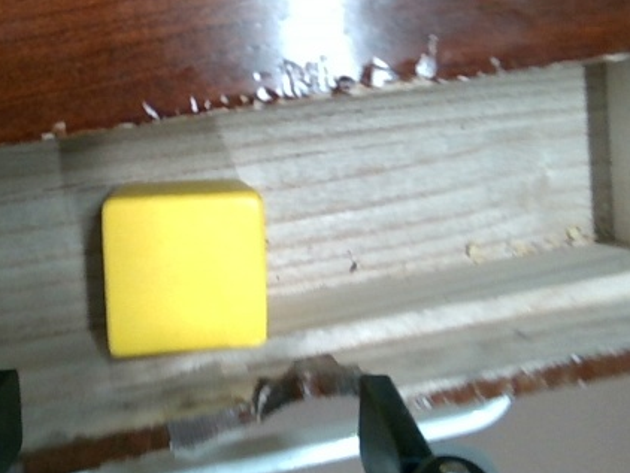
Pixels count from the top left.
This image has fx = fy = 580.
> To start with the rightmost of the two items in the image, which should the arm pick up, the block at column 185, row 269 or the handle at column 305, row 457?
the handle
> If I want to set a napkin beside the handle at column 305, row 457 on the side away from the block at column 185, row 269, which side of the handle at column 305, row 457 is that in the image, right or left?
right
